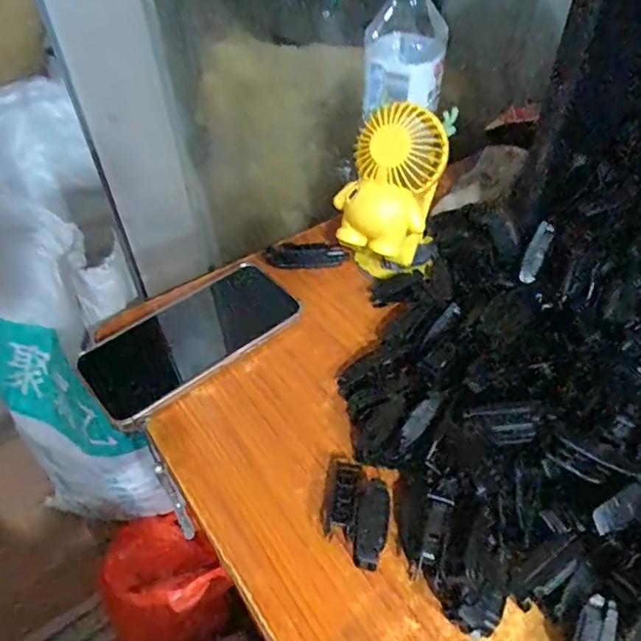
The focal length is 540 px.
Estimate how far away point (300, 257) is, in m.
0.48
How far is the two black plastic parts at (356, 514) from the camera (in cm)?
32.7
